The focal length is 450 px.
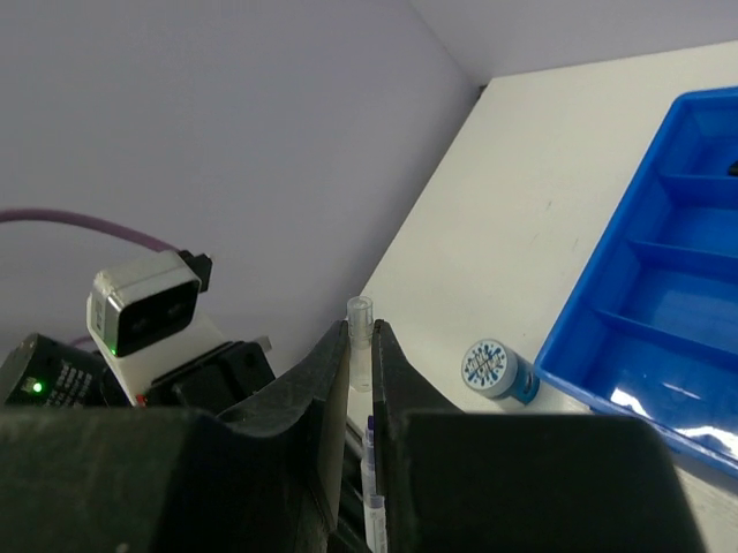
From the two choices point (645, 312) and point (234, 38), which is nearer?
point (645, 312)

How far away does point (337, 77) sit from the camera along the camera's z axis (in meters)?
0.81

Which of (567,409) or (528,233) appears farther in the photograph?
(528,233)

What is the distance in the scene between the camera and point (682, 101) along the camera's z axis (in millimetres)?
477

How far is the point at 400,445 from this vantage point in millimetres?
33

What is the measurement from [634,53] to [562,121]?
13.5cm

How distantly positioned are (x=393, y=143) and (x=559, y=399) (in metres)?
0.59

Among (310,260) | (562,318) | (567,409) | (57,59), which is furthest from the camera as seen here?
(310,260)

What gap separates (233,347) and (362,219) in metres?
0.67

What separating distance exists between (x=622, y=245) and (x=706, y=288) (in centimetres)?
8.9

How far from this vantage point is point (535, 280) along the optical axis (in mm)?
605

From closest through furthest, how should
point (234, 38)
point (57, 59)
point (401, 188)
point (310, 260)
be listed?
point (57, 59) < point (234, 38) < point (310, 260) < point (401, 188)

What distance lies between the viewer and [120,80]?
64.4 cm

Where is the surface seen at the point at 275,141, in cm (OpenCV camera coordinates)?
(-18.0, -22.8, 77.9)

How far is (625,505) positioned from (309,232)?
2.750 feet

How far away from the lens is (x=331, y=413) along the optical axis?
0.08 metres

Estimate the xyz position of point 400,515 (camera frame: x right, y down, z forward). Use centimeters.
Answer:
(0.1, 1.6, 2.9)

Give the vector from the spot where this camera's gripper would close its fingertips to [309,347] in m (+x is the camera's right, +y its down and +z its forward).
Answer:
(-0.133, 0.129, 0.755)

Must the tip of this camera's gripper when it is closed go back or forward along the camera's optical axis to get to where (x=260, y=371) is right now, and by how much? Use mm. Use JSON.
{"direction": "forward", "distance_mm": 96}

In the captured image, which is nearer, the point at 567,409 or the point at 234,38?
the point at 567,409

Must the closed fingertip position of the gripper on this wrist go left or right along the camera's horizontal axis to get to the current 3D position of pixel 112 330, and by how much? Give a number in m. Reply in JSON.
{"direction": "left", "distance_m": 0.116}

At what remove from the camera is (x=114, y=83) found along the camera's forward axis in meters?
0.64

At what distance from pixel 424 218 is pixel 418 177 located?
135 mm

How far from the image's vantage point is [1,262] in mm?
614

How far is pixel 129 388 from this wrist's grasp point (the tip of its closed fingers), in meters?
0.14

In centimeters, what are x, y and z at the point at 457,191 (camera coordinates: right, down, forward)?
(14.1, -14.8, 82.1)

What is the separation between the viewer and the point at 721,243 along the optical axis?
46.0cm
